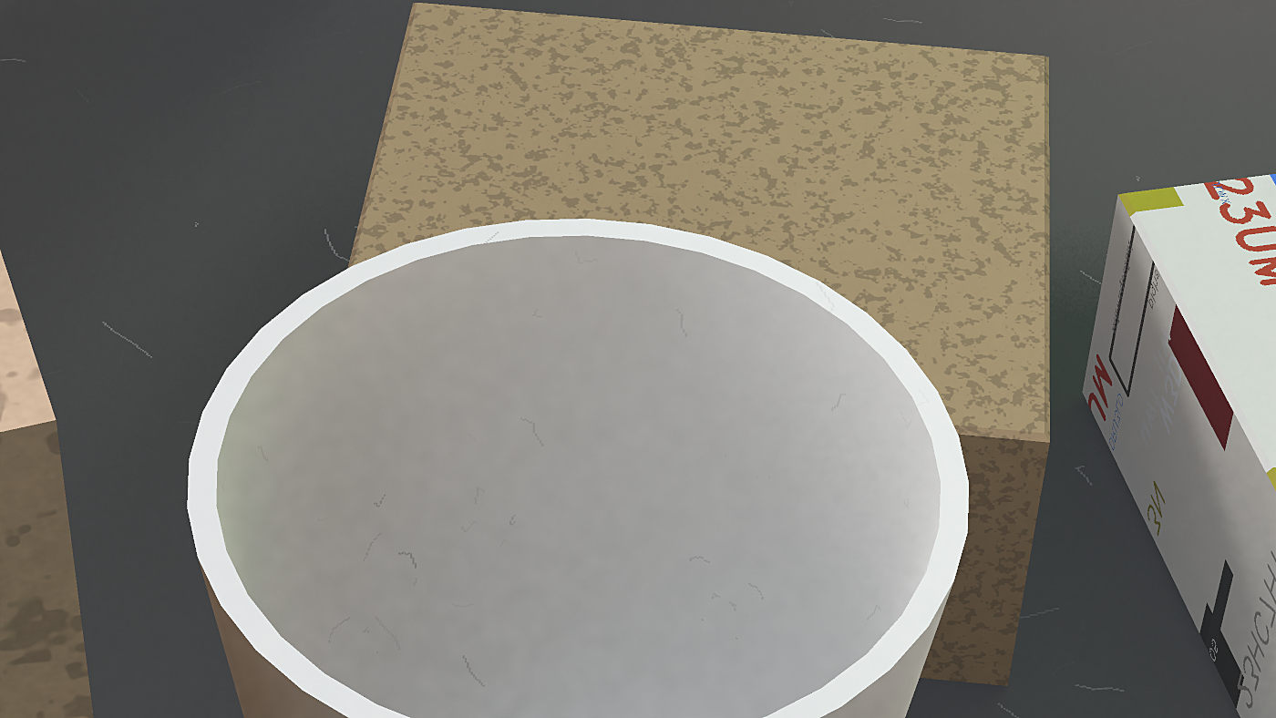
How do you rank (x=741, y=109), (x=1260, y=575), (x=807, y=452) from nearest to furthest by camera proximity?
(x=807, y=452) → (x=1260, y=575) → (x=741, y=109)

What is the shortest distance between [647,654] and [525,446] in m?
0.04

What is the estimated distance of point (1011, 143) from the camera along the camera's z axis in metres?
0.45

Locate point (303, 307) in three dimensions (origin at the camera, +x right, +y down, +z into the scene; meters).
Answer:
(-0.037, -0.006, 0.352)

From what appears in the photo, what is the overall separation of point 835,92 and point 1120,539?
0.08m

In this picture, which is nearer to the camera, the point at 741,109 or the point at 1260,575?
the point at 1260,575

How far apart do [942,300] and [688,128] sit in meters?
0.05

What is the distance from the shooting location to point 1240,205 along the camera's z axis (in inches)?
17.82

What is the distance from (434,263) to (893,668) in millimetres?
77

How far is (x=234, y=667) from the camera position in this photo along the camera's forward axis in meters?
0.33

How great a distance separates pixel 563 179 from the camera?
43.9cm

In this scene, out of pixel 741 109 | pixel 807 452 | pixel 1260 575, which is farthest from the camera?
pixel 741 109

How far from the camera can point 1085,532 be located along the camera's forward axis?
0.46 m

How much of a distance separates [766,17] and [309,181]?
0.294 feet

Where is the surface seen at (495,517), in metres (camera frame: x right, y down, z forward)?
(-0.017, 0.019, 0.384)

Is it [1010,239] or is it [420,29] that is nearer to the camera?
[1010,239]

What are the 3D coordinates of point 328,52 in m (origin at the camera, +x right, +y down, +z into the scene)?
(-0.053, -0.052, 0.538)

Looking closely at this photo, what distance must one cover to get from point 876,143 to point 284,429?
12.6 centimetres

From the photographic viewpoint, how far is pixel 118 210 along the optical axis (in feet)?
1.66

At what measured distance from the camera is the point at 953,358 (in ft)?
1.36

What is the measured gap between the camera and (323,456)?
36.2 cm

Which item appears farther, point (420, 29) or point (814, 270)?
point (420, 29)

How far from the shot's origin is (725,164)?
0.44 meters
